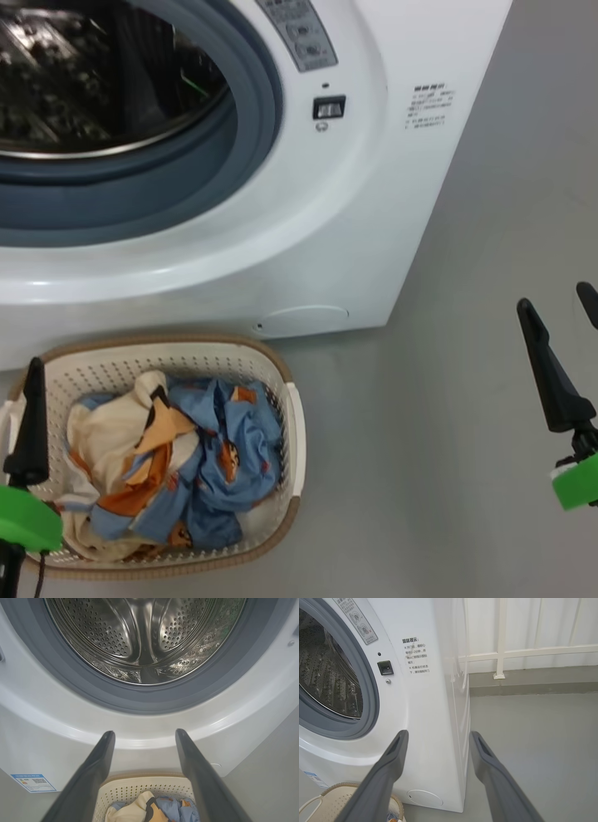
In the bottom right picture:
[request] closer to camera: the spot at pixel 517,730 or the white railing at pixel 546,650?
(A) the spot at pixel 517,730
(B) the white railing at pixel 546,650
[reply] A
[request] Report the depth value at the spot at pixel 324,752.
(A) 77.8 cm
(B) 39.9 cm
[reply] B
[request] Estimate the camera's range to the spot at pixel 565,633.
(A) 87.5 cm
(B) 154.9 cm
[reply] A
[request] Nearer to camera: the spot at pixel 376,800, or the spot at pixel 437,701?
(A) the spot at pixel 376,800
(B) the spot at pixel 437,701
[reply] A
[request] Need to know how much deeper the spot at pixel 481,722 is than the spot at pixel 474,798.
(A) 21.3 cm
(B) 31.5 cm
[reply] B
